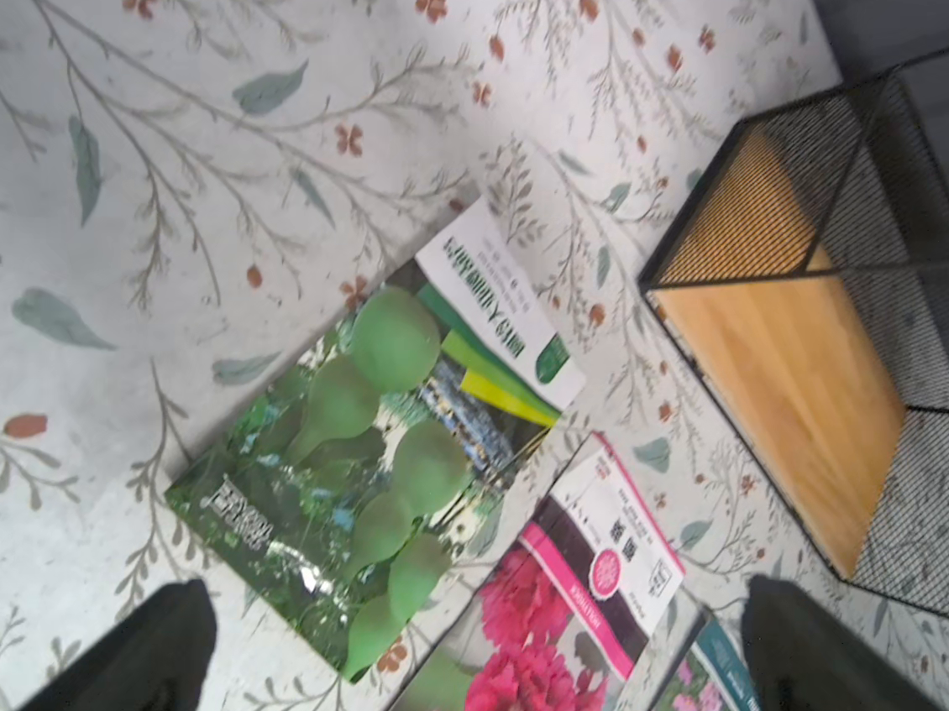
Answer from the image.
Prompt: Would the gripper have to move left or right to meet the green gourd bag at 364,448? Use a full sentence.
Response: To bring the tool in line with the green gourd bag at 364,448, nudge it left.

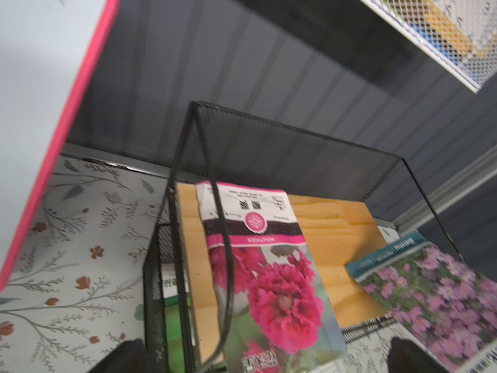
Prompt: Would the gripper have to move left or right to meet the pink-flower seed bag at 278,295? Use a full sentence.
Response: To bring the tool in line with the pink-flower seed bag at 278,295, nudge it right.

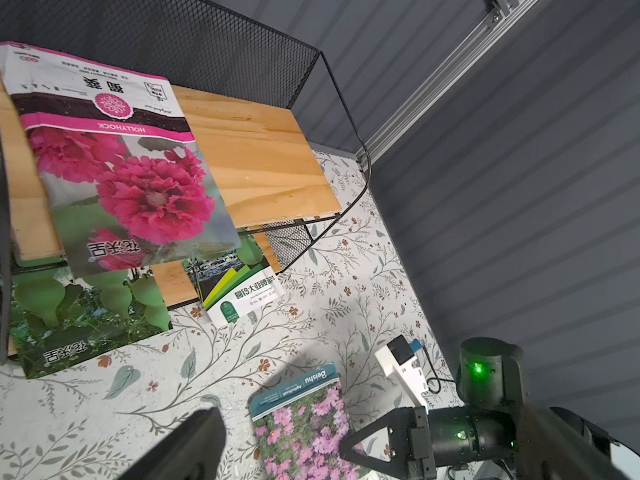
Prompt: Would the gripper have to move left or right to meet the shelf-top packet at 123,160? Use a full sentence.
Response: To bring the tool in line with the shelf-top packet at 123,160, nudge it left.

